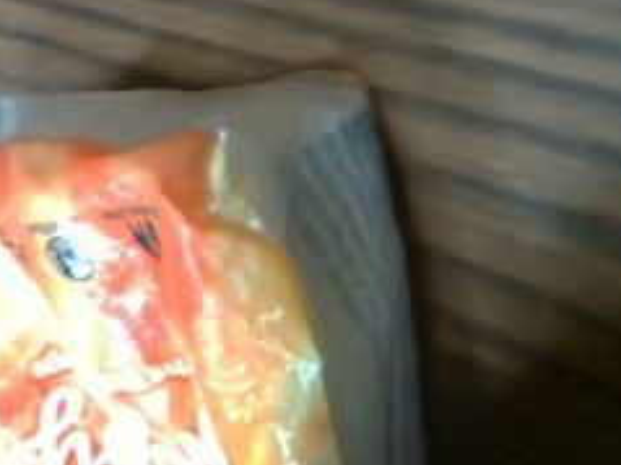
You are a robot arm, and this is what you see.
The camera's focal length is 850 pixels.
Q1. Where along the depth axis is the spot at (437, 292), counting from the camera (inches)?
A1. 3.3 inches.

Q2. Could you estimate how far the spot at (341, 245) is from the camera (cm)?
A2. 7.5 centimetres.

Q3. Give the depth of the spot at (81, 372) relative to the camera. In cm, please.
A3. 8.5 centimetres.

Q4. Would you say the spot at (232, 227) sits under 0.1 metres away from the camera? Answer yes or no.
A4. Yes.

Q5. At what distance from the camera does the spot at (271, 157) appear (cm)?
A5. 7.0 centimetres.

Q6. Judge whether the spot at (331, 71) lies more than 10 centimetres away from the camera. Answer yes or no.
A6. No.

